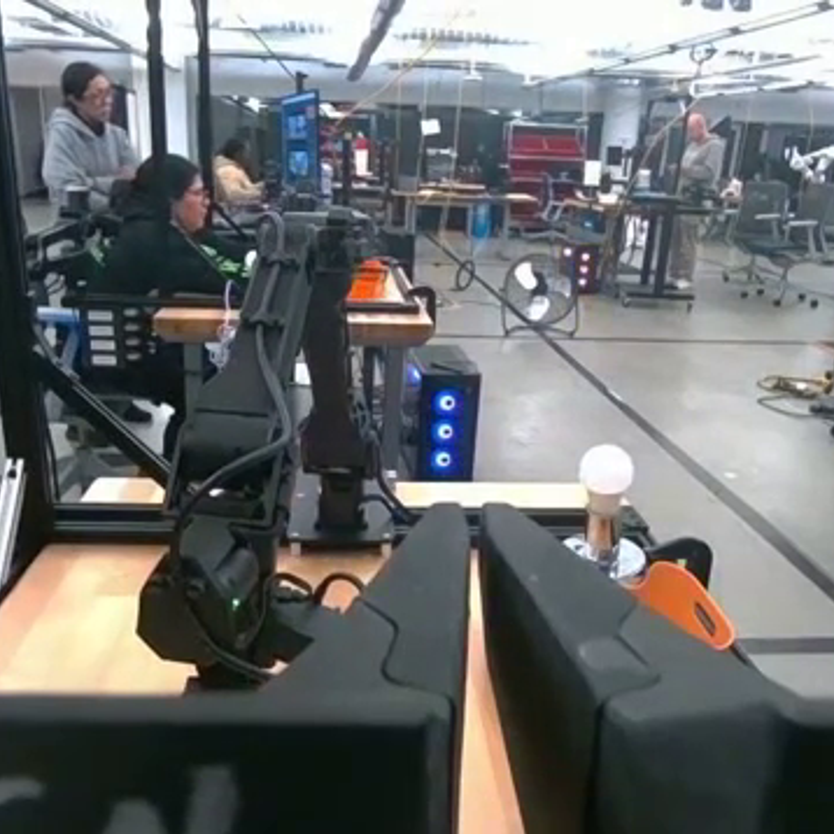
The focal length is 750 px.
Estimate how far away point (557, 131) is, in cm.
517.1
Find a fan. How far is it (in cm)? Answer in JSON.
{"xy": [536, 287], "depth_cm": 560.8}
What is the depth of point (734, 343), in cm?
550.3
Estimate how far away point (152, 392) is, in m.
2.384
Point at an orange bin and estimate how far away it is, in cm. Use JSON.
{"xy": [672, 592], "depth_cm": 72.8}
